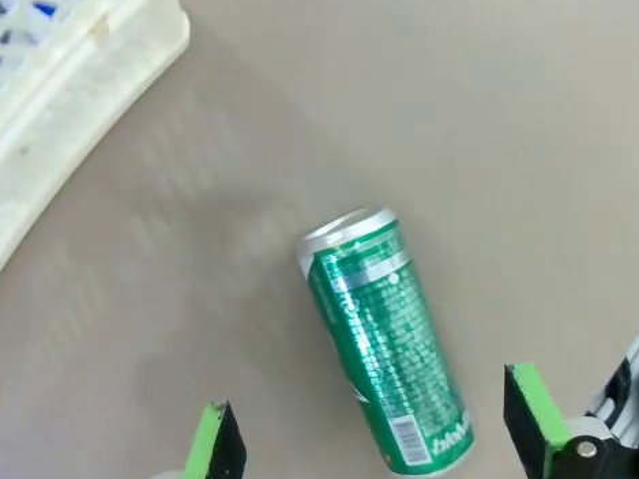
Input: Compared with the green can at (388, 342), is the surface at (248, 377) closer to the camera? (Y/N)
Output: N
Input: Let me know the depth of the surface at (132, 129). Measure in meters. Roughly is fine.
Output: 0.26 meters
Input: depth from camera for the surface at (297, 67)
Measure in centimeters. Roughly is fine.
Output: 27 centimeters
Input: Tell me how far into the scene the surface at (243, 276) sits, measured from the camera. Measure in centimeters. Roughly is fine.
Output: 27 centimeters
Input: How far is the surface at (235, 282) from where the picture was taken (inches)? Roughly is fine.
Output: 11 inches
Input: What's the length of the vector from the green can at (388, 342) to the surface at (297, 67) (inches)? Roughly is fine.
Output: 6 inches
